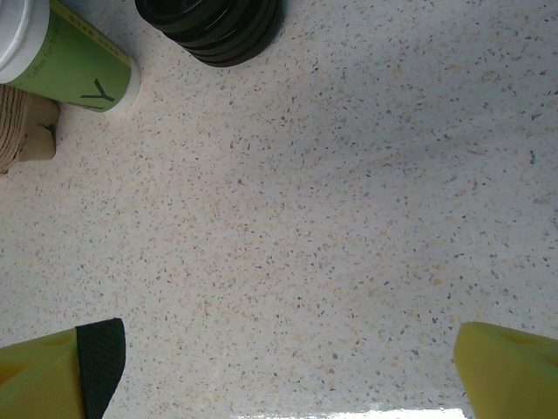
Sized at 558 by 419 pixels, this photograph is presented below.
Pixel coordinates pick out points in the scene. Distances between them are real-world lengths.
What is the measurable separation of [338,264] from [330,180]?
5.8 cm

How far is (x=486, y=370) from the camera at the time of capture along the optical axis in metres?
0.08

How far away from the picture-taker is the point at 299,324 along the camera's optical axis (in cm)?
23.7

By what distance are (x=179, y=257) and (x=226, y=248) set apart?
0.153ft

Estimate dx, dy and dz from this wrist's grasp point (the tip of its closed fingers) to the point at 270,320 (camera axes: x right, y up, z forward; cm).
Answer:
(-0.8, -4.3, 15.3)

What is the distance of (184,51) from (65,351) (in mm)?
297

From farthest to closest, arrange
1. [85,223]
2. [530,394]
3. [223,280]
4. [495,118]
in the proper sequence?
[85,223], [223,280], [495,118], [530,394]

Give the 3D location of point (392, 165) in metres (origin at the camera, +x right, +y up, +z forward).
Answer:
(0.074, 0.031, 0.224)

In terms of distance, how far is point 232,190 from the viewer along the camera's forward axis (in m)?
0.27

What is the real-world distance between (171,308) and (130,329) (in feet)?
0.16

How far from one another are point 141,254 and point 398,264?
0.22m

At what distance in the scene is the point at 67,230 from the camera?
346 millimetres

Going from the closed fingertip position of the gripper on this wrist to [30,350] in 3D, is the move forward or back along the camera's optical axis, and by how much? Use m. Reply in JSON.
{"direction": "back", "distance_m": 0.019}

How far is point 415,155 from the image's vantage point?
219 mm

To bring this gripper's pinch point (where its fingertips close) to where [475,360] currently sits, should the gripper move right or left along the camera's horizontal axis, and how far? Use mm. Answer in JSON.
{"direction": "right", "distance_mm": 47}

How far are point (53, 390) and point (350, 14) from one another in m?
0.27

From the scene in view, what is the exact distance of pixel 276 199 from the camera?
25.5 cm

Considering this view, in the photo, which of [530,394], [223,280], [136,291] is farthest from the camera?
[136,291]

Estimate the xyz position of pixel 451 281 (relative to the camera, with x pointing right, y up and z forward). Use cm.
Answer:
(10.2, -4.1, 20.2)

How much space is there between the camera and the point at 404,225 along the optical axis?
0.22 metres

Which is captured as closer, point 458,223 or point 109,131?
point 458,223

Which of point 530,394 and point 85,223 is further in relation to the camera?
point 85,223

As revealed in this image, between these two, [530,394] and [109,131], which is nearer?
[530,394]

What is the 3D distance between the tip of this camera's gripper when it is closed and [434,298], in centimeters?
14.6

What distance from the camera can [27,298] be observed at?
35.9cm

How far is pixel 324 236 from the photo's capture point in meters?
0.24

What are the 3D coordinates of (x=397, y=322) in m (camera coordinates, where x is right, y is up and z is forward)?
(0.073, -0.068, 0.212)
